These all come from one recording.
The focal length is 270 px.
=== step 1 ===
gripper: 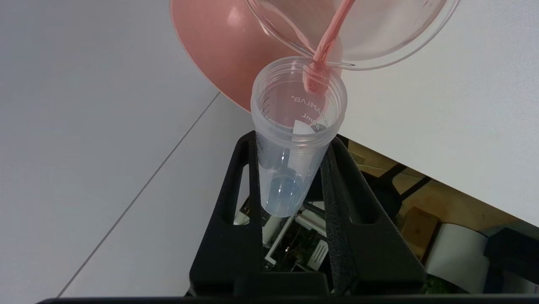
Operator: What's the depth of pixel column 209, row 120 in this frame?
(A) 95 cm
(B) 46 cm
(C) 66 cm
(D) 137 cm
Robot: B
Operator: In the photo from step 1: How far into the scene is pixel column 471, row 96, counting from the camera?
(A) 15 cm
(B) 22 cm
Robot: B
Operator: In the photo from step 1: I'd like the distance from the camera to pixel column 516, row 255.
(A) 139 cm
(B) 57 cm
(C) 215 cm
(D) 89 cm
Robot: C
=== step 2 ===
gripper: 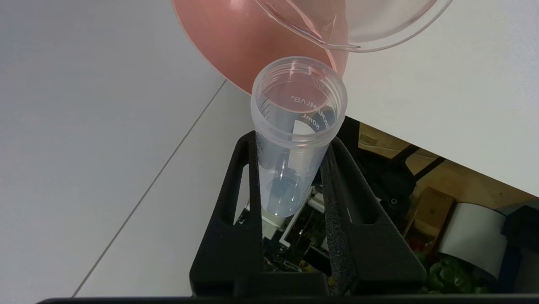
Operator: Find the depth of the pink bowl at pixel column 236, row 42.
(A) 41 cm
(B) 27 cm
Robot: B
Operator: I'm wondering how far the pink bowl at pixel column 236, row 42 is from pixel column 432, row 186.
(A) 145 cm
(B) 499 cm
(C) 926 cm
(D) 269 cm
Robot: D
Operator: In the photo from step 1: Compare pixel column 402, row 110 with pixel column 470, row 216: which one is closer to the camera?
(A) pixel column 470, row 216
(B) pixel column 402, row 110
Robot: B
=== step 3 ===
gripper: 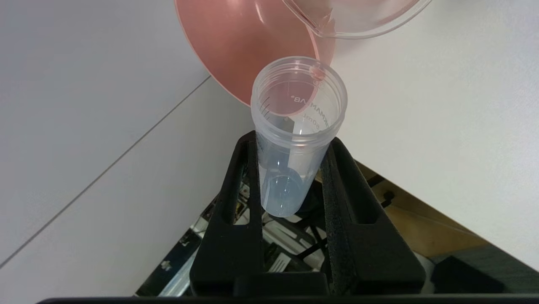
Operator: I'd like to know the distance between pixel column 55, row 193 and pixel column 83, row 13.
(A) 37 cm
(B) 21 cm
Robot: B
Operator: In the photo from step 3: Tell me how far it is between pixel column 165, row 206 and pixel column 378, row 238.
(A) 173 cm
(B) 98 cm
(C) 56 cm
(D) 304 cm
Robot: C
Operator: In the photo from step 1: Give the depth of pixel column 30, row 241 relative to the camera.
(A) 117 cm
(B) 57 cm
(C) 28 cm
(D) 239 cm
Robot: C
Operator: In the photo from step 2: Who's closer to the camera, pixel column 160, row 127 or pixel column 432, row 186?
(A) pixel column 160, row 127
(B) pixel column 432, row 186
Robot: A
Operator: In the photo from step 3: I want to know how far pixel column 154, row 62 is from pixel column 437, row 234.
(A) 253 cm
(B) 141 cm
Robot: A
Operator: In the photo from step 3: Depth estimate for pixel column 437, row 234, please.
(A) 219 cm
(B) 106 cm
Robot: A
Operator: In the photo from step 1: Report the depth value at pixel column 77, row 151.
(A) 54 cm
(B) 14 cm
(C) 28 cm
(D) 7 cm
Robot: C
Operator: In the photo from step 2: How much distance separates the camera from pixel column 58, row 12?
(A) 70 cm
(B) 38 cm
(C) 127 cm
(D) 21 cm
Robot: D
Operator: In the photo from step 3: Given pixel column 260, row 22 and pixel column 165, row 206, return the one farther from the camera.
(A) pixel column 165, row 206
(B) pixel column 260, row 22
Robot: A
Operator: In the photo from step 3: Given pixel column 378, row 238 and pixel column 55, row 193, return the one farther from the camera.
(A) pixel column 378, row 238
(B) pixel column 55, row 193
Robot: B
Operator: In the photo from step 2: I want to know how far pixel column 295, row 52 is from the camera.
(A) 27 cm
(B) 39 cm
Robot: A
